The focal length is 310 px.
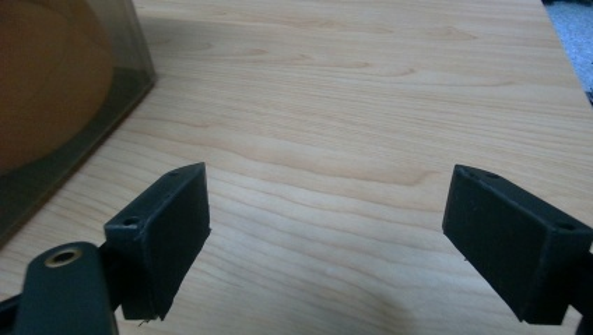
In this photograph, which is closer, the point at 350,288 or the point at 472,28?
the point at 350,288

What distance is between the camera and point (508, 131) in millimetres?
176

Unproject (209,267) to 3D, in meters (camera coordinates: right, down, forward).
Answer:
(-0.038, 0.043, 0.131)

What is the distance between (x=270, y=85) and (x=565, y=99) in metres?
0.192

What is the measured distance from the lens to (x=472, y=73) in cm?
21.7

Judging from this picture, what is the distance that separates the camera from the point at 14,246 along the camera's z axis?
5.59 inches

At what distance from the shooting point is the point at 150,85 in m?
0.221

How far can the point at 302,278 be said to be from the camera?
126 mm

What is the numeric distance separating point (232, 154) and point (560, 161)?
0.177 m

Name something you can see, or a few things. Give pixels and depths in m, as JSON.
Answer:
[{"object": "container", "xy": [66, 105], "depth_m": 0.161}]

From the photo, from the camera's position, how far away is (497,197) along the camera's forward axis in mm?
76

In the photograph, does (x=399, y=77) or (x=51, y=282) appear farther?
(x=399, y=77)

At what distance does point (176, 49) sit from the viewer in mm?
258

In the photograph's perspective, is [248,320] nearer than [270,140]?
Yes

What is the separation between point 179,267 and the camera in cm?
7.7

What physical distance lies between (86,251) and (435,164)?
15.7 centimetres

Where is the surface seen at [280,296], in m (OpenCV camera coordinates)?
(-0.006, 0.052, 0.122)

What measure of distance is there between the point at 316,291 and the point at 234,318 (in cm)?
3.4
